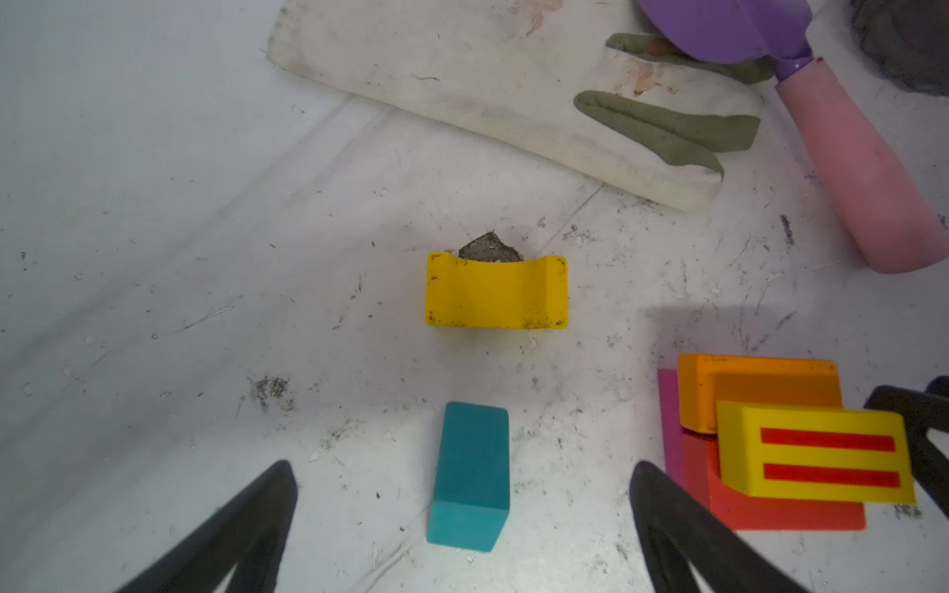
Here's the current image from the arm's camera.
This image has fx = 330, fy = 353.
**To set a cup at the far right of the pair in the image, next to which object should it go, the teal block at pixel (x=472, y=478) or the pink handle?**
the pink handle

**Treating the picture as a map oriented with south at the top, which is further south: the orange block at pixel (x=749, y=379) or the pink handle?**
the pink handle

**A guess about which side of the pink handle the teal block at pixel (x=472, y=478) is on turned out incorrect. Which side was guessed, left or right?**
right

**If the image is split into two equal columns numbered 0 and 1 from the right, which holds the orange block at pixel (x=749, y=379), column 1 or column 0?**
column 0

